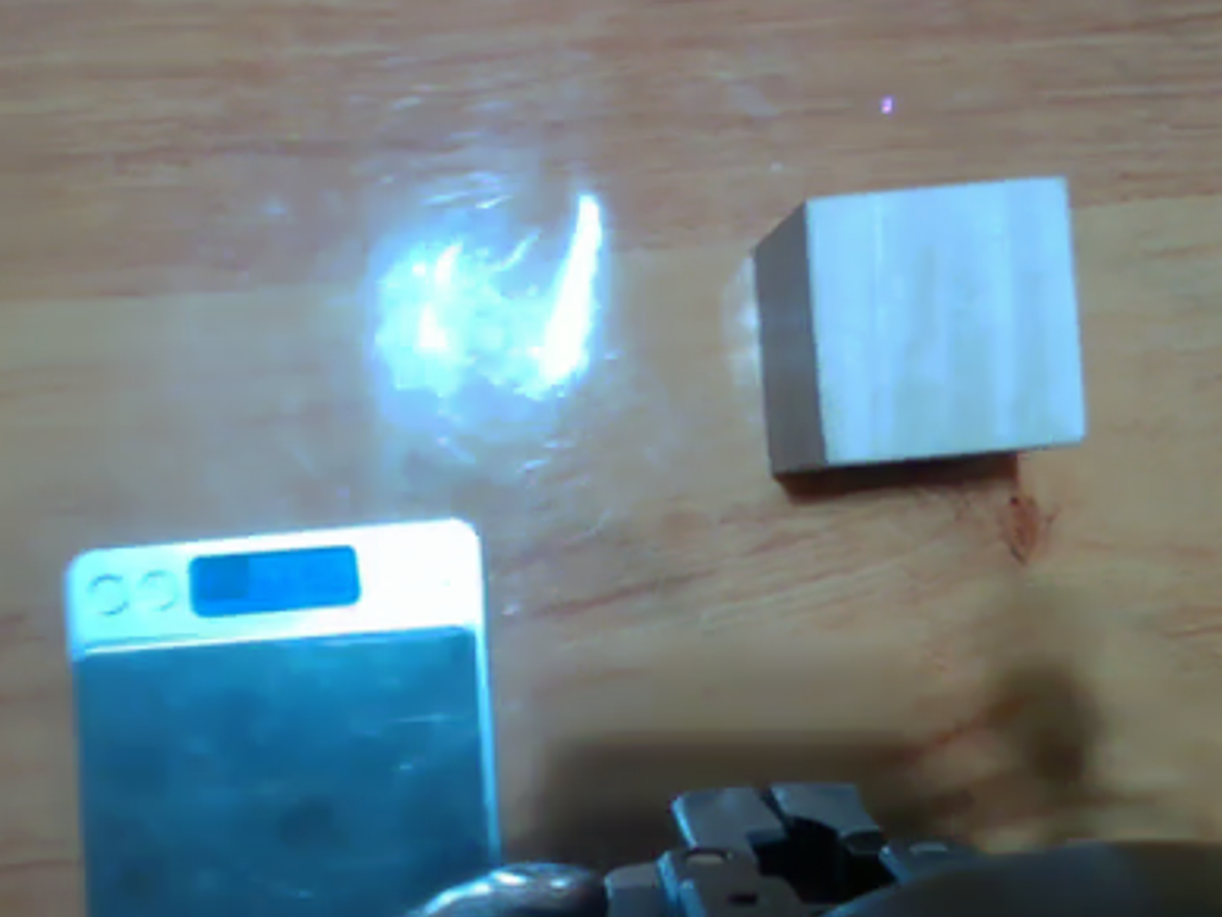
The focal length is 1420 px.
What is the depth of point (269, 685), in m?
0.353
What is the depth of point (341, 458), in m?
0.363
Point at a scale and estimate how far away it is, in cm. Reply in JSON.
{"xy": [291, 767], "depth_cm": 35.2}
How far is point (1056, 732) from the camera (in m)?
0.365
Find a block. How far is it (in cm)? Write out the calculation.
Pixel: (918, 329)
Opposite edges: (756, 343), (1078, 312)
Span in the image = sqrt((1078 - 756)^2 + (343 - 312)^2) = 323 px
Physical span ≈ 7.6 cm
Distance = focal length * physical span / span in the image = 1420 * 7.6 / 323 = 33.4 cm
